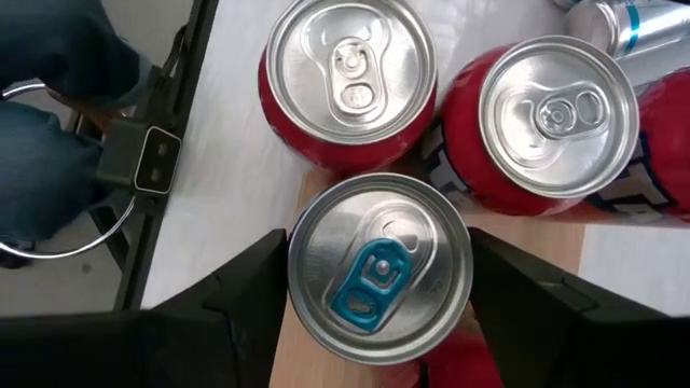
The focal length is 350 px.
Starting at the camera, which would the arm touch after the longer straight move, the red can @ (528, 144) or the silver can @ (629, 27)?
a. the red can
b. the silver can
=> b.
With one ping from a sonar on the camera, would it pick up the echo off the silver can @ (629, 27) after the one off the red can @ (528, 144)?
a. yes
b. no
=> a.
